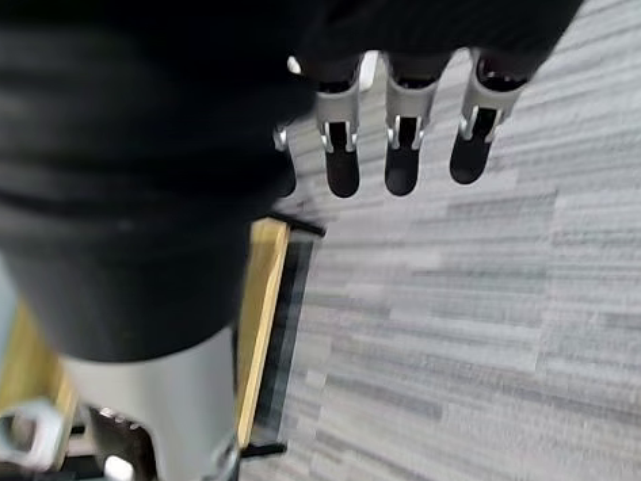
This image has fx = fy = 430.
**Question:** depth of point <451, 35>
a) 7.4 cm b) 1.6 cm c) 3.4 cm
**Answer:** a)

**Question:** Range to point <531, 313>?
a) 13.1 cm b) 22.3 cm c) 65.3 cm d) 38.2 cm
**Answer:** c)

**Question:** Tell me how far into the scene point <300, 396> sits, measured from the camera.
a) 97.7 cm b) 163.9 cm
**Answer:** a)

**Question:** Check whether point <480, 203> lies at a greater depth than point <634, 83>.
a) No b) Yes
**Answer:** b)

